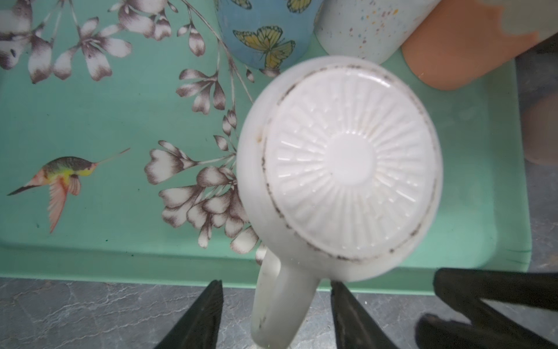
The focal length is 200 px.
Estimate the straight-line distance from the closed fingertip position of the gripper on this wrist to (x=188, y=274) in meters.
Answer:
0.079

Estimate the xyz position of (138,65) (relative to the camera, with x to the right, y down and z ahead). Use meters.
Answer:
(-0.114, -0.086, 0.160)

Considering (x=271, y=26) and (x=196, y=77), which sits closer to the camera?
(x=271, y=26)

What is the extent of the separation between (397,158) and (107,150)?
0.638ft

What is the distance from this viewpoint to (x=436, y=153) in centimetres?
8.2

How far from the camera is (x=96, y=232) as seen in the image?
0.144 m

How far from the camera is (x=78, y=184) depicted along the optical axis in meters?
0.146

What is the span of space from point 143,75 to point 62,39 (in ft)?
0.219

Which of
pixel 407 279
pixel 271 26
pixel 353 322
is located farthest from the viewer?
pixel 407 279

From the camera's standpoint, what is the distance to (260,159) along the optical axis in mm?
73

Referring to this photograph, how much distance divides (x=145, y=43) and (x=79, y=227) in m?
0.145

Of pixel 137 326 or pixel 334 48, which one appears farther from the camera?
pixel 334 48

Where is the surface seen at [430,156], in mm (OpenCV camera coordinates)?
(64, -8, 81)

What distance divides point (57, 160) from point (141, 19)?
125mm

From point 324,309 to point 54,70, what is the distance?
27.9 cm

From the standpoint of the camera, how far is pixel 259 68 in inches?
6.81

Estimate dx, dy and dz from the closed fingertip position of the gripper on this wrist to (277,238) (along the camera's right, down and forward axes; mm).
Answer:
(0, -29, -22)

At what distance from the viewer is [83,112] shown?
0.152m

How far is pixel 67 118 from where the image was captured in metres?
0.150

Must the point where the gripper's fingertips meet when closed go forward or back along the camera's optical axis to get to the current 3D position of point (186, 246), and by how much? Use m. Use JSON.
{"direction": "forward", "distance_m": 0.054}

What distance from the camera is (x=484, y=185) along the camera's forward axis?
0.186 metres

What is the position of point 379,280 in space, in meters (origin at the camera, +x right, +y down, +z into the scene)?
(0.082, 0.077, 0.155)

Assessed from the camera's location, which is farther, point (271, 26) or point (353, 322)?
point (271, 26)

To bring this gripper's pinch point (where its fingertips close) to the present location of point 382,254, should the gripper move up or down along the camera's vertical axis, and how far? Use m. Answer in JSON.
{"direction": "up", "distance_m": 0.023}

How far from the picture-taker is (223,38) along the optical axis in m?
0.170

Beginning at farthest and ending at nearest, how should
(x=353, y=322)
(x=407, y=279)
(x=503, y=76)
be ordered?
(x=503, y=76)
(x=407, y=279)
(x=353, y=322)
